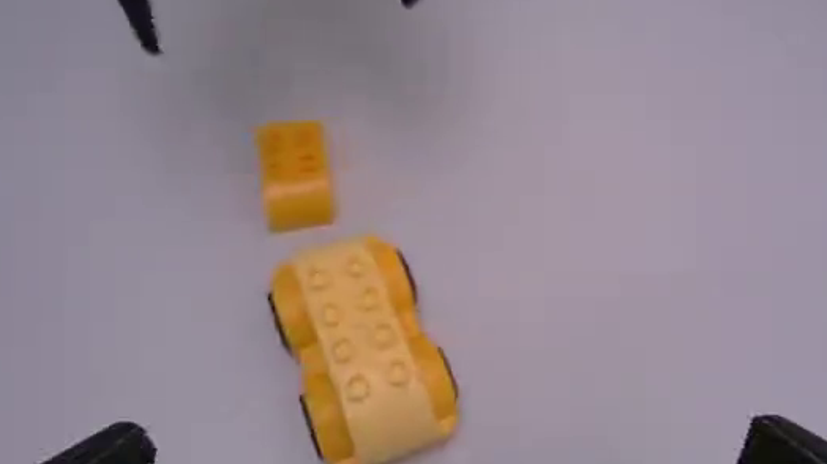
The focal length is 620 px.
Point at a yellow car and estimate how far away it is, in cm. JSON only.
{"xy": [377, 401], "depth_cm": 22.9}
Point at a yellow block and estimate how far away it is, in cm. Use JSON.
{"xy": [297, 198], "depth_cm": 29.6}
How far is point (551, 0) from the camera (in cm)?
40.3
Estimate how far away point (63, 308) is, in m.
0.276
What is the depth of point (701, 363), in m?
0.284
